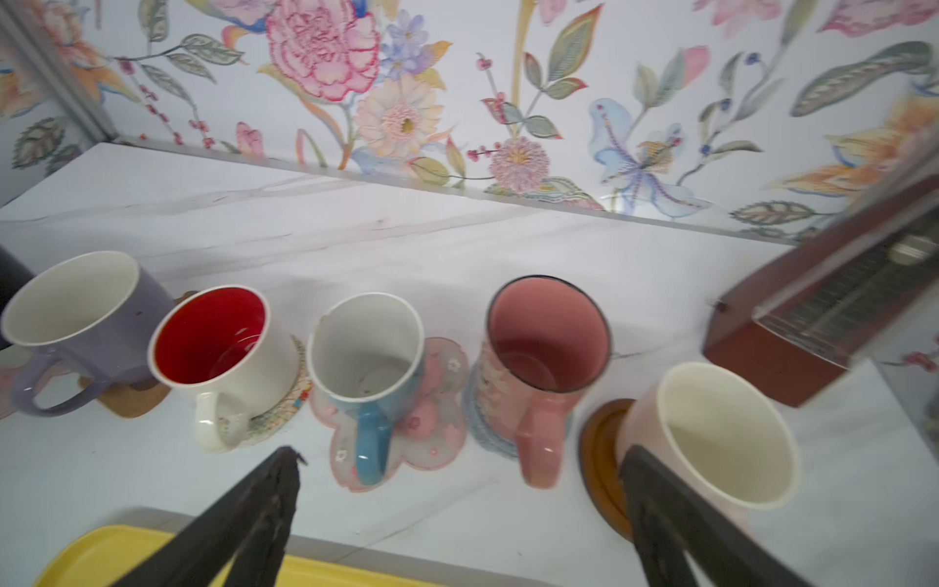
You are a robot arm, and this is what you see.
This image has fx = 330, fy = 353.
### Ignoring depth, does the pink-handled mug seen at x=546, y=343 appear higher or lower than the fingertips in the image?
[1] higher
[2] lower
1

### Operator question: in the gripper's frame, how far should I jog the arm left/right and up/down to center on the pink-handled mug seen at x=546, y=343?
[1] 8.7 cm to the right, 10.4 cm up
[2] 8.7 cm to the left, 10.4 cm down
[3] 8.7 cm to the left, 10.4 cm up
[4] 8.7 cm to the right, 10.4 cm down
4

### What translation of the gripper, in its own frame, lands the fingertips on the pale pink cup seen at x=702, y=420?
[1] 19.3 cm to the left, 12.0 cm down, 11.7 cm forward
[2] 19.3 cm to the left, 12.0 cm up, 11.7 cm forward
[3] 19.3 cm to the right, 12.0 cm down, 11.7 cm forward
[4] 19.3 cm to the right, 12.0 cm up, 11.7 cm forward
3

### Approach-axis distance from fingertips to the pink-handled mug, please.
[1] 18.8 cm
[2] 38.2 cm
1

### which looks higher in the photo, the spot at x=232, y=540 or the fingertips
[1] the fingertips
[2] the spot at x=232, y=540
1

